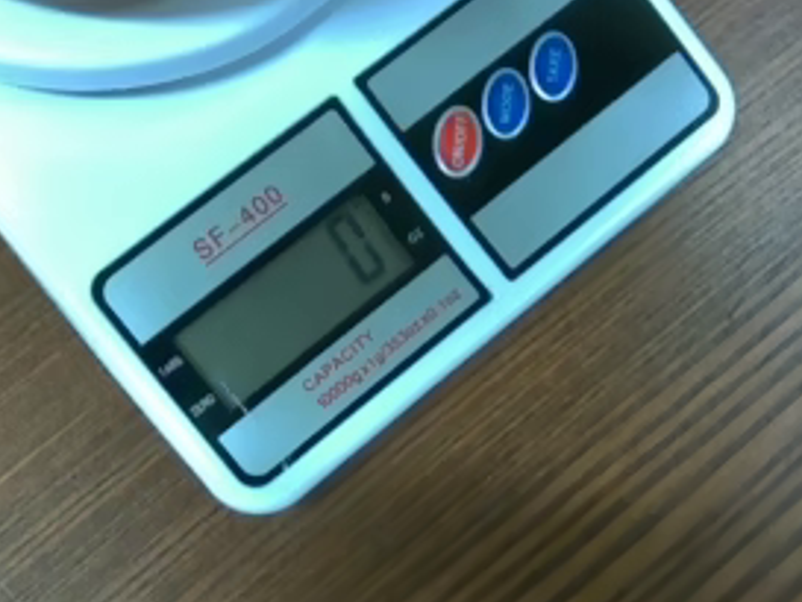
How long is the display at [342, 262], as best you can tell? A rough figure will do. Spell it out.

Five centimetres

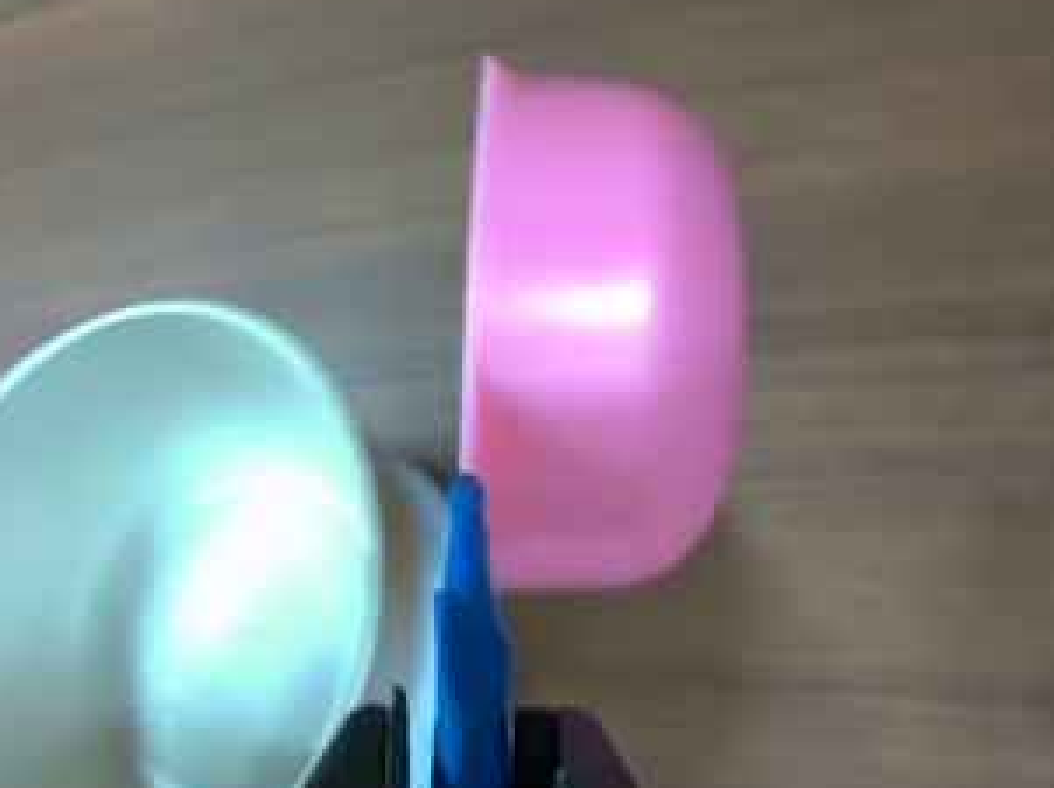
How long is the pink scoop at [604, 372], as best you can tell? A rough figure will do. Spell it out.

Six centimetres

